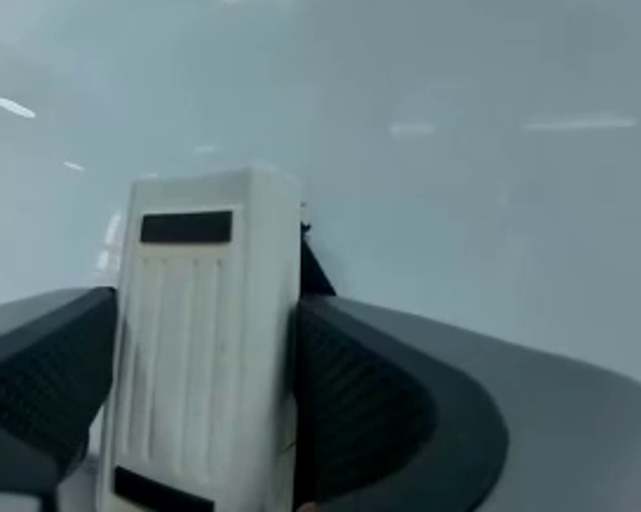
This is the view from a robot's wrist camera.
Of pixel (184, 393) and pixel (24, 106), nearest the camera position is pixel (184, 393).
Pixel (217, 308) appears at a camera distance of 0.09 m.
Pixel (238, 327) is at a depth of 0.09 m.
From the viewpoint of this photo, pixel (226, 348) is 0.09 m away.
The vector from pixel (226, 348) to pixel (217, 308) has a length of 0.01 m.
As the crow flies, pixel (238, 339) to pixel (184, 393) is 0.02 m.
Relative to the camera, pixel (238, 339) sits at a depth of 0.09 m.
